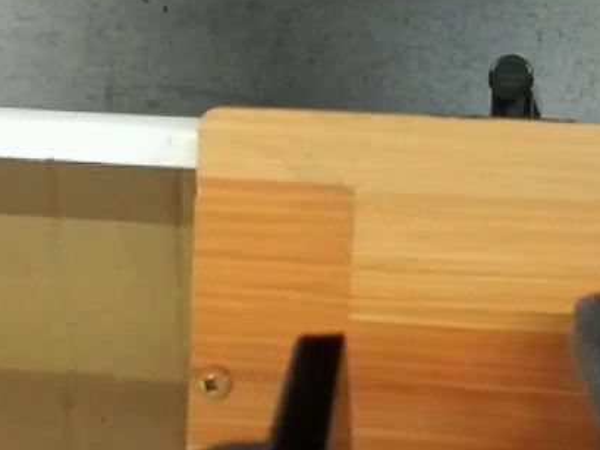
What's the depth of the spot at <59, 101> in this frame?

88.5 cm

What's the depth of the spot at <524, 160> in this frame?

23.8 cm

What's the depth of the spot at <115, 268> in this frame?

35.9 cm

